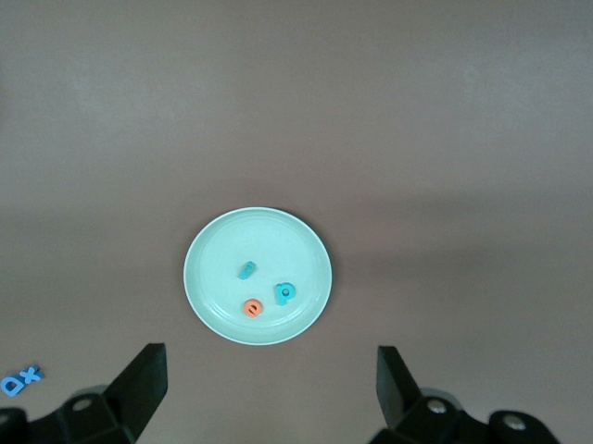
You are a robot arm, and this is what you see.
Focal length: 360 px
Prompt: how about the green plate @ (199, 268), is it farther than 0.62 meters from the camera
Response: no

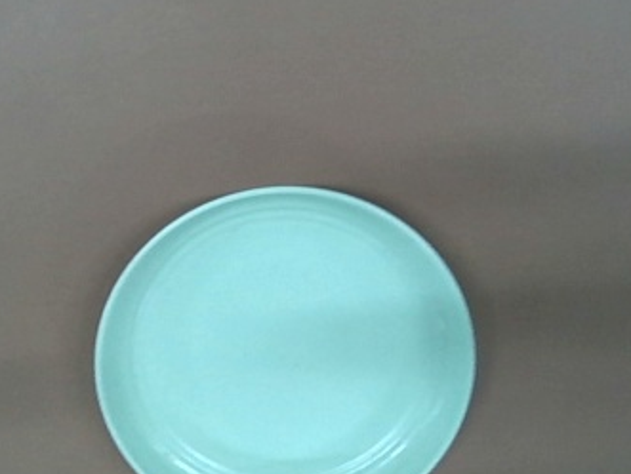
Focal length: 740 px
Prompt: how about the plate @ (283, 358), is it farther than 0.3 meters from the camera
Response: yes

